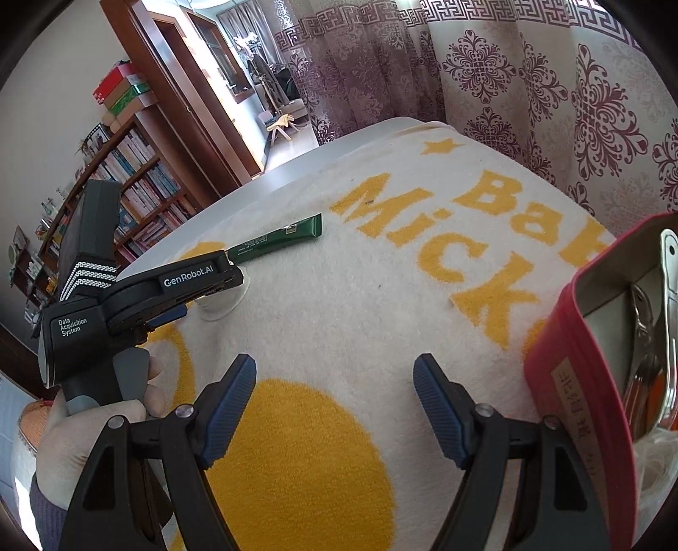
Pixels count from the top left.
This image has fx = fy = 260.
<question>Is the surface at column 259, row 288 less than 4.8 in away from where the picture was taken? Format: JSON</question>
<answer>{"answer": false}</answer>
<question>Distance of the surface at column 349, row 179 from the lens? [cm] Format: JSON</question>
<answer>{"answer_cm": 27.9}</answer>
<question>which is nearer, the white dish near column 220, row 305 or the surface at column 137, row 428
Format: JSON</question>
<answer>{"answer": "surface at column 137, row 428"}</answer>
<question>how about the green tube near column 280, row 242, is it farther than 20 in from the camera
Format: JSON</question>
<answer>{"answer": false}</answer>
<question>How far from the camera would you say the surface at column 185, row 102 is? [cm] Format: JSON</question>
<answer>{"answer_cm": 93.4}</answer>
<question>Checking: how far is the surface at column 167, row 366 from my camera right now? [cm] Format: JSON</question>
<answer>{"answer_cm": 20.6}</answer>
